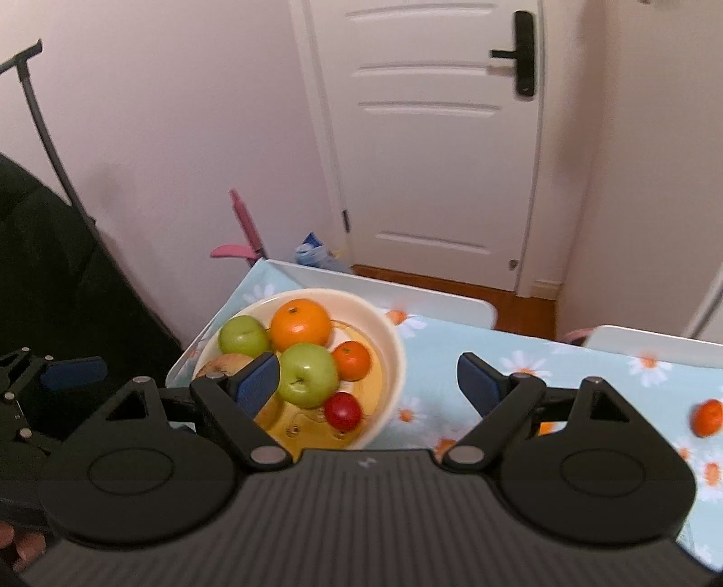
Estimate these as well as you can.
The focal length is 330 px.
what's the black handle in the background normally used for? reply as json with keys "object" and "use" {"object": "door handle", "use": "opening and closing the door"}
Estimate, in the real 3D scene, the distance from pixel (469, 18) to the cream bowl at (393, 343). ~99.9 cm
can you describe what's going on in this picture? a dark robot gripper is reaching over a table with a light blue, daisy-patterned cover. there's a bowl of mixed fruit on the left and a small orange fruit off to the right. behind the table you can see pale walls and a closed white door.
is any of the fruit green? yes, some of it is
